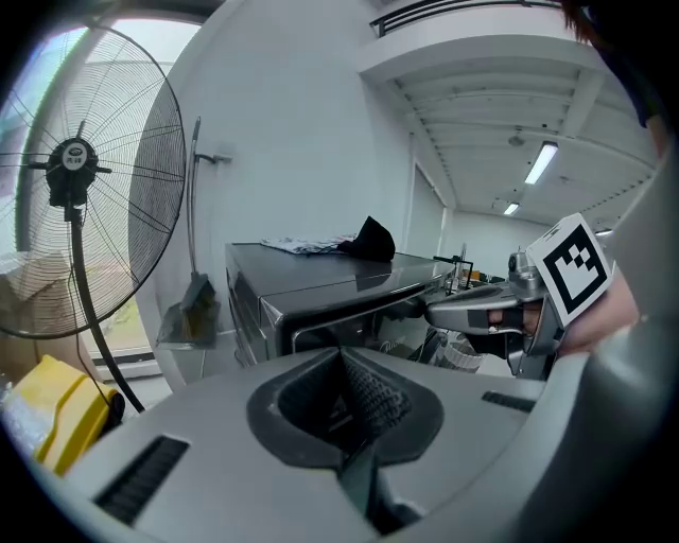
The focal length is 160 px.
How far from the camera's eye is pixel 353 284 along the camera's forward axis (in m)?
0.151

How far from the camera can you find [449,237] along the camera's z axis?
5.245m

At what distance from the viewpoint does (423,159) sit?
7.928 feet

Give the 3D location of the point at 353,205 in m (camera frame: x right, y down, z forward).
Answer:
(0.123, -0.516, 1.266)

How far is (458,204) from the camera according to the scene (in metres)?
4.851

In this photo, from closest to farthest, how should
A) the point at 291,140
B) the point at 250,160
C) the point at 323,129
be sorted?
the point at 250,160 → the point at 291,140 → the point at 323,129

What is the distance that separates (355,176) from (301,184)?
54.9 cm

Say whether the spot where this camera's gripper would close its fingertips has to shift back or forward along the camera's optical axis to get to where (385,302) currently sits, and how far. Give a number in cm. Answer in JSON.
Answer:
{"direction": "forward", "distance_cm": 2.9}

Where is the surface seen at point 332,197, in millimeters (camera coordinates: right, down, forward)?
(-44, -499, 1085)

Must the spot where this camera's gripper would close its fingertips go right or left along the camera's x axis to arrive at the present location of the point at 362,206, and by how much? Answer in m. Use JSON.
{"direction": "right", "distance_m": 0.197}

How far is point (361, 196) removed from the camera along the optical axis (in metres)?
1.314

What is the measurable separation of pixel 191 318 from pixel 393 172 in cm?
210.1

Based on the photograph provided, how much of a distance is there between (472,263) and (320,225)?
12.019 feet

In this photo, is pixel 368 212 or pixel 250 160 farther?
pixel 368 212

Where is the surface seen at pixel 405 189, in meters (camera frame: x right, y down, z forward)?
(0.913, -1.077, 1.977)

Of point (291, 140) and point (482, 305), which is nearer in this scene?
point (482, 305)

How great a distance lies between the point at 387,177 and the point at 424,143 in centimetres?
154.6

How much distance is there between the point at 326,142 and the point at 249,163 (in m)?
0.564

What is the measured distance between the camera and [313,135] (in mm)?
846

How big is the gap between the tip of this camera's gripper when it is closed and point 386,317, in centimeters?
4.4

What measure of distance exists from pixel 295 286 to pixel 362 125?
5.326ft

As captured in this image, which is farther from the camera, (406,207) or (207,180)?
(406,207)

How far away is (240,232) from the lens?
699 mm

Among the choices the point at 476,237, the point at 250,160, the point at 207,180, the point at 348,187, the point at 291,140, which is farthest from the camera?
the point at 476,237

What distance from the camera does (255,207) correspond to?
72.5 cm

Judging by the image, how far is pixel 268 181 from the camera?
74.1 cm

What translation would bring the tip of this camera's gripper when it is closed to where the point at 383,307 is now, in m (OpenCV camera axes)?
(0.031, -0.020, 0.024)
